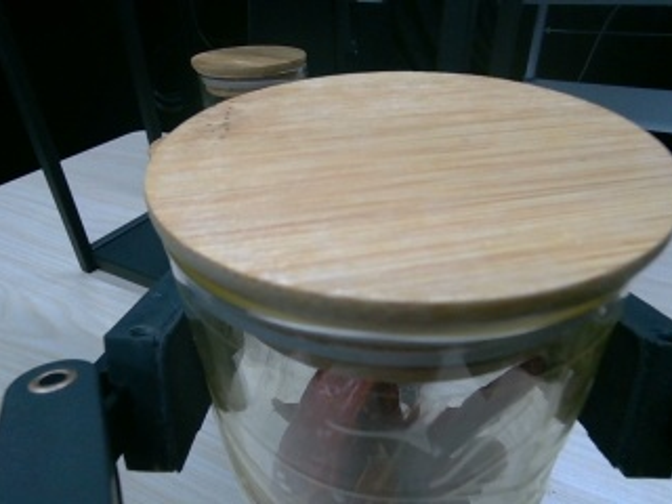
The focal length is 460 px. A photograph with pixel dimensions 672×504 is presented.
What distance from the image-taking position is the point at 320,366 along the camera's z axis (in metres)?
0.05

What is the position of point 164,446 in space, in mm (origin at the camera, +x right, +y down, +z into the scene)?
(-26, 29, 69)

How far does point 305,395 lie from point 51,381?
3.8 centimetres

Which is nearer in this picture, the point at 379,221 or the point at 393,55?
the point at 379,221

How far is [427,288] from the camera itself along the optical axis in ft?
0.14

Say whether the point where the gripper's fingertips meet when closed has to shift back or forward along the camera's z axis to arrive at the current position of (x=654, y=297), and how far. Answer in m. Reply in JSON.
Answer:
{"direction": "forward", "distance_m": 0.217}

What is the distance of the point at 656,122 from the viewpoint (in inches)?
66.48

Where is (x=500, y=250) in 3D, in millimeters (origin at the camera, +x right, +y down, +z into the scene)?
(17, 0, 48)

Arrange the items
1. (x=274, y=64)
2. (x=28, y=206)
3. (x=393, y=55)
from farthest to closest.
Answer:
1. (x=393, y=55)
2. (x=28, y=206)
3. (x=274, y=64)

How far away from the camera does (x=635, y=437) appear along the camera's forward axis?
69mm

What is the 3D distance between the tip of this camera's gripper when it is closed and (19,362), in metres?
0.30

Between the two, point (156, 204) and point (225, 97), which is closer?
point (156, 204)

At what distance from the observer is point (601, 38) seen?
169.7 cm

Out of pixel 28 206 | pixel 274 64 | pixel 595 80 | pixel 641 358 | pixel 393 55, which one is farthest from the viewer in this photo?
pixel 393 55

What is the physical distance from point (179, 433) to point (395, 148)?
0.179ft

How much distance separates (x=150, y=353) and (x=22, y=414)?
0.053ft

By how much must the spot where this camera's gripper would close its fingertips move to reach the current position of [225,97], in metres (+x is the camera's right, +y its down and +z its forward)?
(-0.074, -0.096, 0.153)

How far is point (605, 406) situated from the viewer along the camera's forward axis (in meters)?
0.07

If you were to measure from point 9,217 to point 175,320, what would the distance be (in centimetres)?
51.6

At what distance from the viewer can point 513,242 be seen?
49mm

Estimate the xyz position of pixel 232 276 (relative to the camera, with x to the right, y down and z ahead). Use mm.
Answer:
(-11, 2, 46)

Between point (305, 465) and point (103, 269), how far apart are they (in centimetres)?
37.7

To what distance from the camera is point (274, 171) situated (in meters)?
0.06

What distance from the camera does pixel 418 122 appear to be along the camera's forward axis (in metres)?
0.07

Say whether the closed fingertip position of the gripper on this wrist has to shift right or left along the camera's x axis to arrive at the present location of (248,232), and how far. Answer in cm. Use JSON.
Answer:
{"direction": "left", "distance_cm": 1.9}

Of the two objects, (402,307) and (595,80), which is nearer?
(402,307)

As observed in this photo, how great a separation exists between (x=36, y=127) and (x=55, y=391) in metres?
0.32
